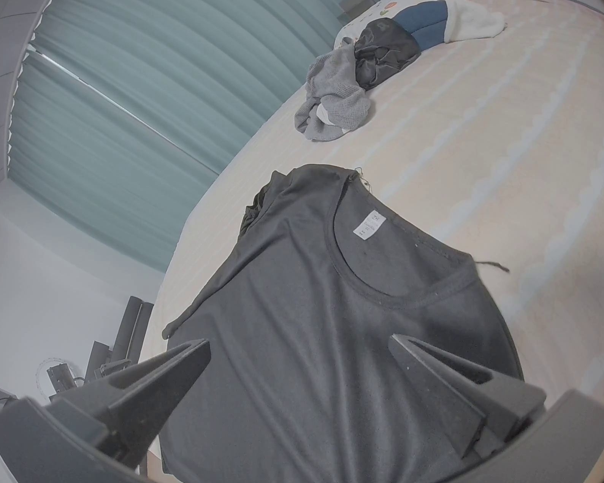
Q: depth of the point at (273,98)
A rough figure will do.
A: ~1.24 metres
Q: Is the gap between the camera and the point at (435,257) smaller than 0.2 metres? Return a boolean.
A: true
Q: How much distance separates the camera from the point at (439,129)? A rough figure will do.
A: ~0.18 metres
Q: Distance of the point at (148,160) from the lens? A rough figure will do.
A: ~1.33 metres
